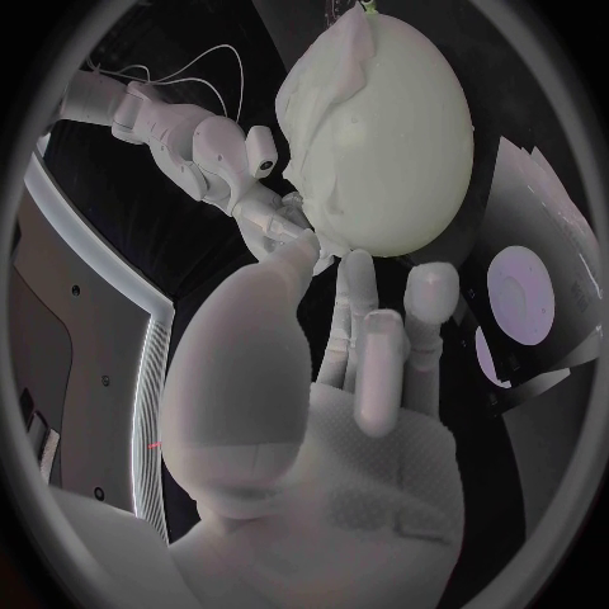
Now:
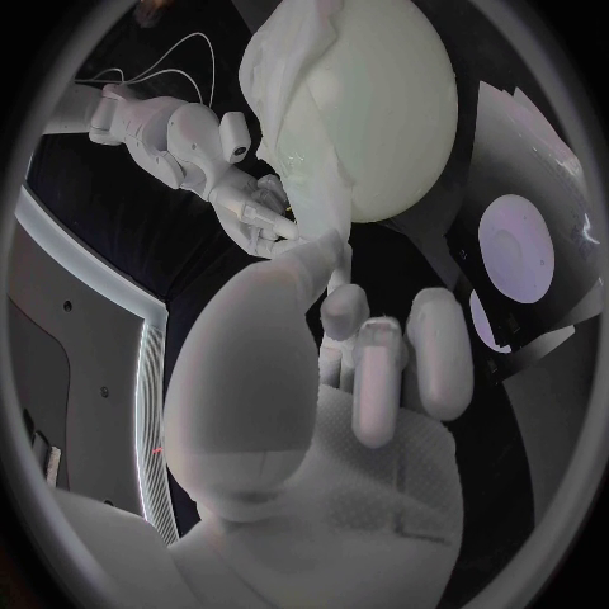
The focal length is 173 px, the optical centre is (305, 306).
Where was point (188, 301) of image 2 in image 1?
[195, 303]
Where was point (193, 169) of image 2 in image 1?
[218, 182]
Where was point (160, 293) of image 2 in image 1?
[168, 291]
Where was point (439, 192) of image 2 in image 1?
[453, 232]
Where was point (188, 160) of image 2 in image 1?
[213, 172]
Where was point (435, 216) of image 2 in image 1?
[448, 254]
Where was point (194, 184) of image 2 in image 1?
[218, 198]
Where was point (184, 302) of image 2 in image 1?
[191, 303]
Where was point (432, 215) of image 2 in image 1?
[444, 252]
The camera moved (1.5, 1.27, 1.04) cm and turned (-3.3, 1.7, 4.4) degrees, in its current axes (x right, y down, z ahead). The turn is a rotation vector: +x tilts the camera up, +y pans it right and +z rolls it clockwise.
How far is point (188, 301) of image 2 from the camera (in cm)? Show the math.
In image 1: (195, 303)
Lens distortion: too large to triangulate
Estimated depth ≈ 140.3 cm
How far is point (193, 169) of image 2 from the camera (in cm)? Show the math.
In image 1: (218, 182)
Lens distortion: too large to triangulate
Estimated depth ≈ 21.1 cm
